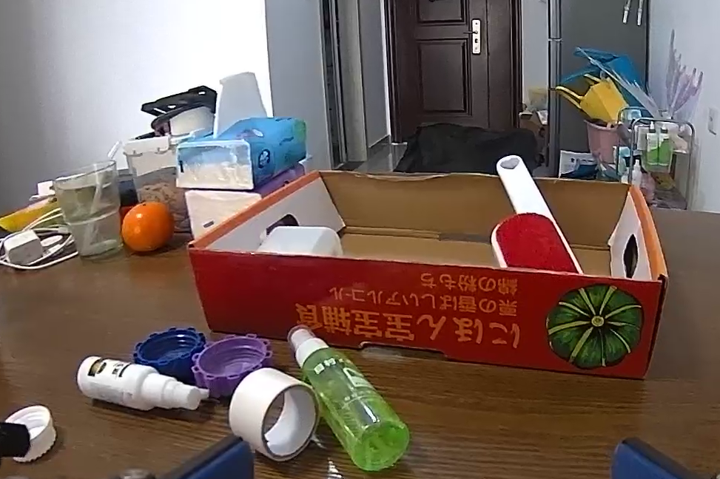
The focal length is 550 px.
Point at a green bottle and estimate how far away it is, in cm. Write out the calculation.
Pixel: (352, 404)
Endpoints: (320, 416), (366, 378)
Span in pixels = √((366 - 320)² + (416 - 378)²) = 60 px
True span ≈ 3.2 cm
Distance from the camera = focal length × true span / span in pixels = 550 × 3.2 / 60 = 29.3 cm
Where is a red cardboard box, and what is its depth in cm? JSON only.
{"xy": [433, 316], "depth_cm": 34.7}
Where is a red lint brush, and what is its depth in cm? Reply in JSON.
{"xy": [533, 230], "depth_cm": 41.8}
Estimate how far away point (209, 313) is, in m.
0.399
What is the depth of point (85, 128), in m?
2.878
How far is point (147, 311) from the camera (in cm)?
44.6
